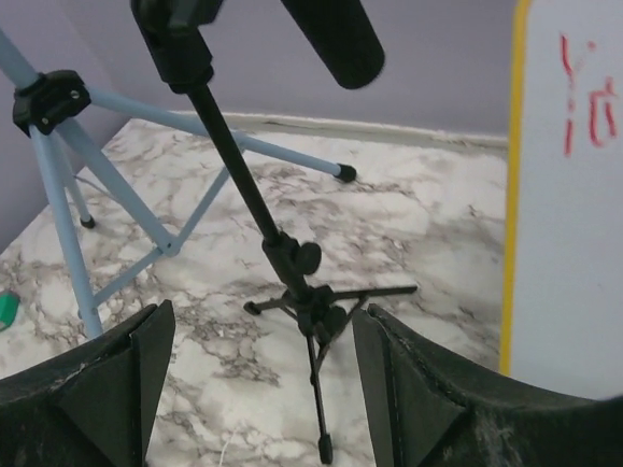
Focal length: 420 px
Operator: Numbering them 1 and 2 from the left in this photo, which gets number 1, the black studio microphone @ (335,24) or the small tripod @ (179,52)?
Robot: The small tripod.
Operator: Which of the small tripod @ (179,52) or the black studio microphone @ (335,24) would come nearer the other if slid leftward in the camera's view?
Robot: The black studio microphone.
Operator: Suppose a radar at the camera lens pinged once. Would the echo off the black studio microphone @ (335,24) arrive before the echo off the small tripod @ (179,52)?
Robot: No.
